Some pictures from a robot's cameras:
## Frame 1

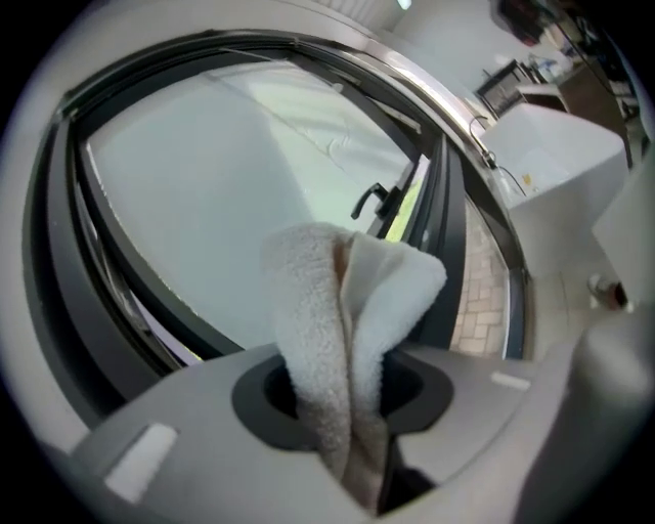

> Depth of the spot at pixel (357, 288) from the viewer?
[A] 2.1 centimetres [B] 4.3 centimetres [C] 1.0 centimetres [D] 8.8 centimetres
D
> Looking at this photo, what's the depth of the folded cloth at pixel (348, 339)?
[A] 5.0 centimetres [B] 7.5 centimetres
B
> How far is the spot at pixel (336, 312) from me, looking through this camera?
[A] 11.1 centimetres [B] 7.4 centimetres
B
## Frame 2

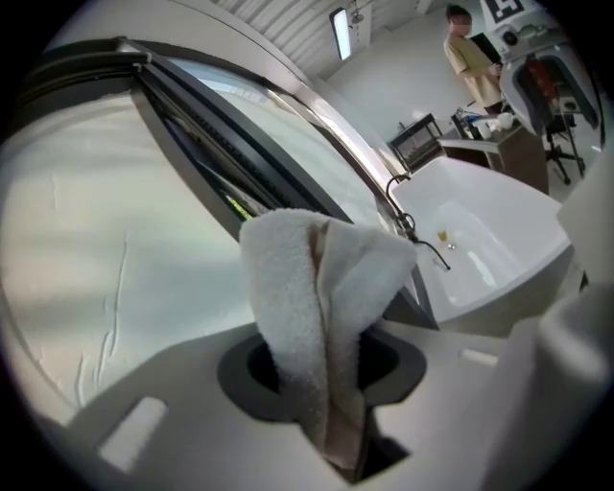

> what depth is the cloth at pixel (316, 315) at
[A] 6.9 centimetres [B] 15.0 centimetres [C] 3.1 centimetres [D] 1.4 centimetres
A
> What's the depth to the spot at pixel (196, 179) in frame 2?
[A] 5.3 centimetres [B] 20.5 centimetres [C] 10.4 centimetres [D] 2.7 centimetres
B
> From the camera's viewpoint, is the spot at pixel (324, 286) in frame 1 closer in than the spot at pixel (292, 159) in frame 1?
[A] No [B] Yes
B
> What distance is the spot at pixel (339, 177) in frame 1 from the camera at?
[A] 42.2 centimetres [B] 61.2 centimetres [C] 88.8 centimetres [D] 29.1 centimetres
D
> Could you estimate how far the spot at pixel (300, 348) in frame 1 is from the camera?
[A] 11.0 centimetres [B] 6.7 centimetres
B
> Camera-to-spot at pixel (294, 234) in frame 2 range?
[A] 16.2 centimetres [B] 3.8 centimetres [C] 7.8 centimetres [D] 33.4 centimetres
C
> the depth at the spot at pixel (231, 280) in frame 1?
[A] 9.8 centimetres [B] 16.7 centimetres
B
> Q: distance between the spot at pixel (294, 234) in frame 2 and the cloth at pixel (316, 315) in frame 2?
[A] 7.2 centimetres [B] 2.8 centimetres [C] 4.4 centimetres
C
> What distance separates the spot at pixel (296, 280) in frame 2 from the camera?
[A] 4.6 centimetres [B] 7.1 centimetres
B
